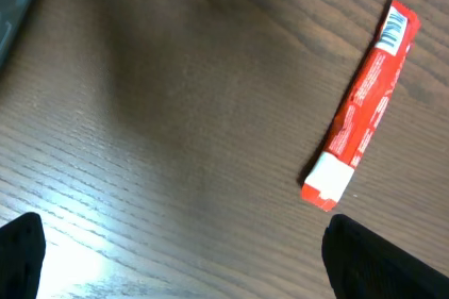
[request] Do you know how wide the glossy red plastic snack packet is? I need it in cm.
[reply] 3 cm.
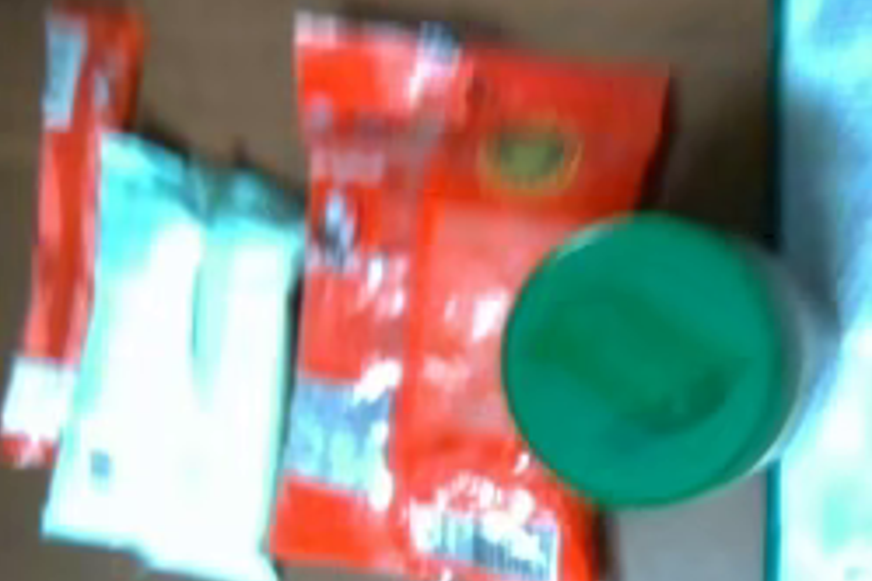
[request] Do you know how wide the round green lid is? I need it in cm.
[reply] 6 cm.
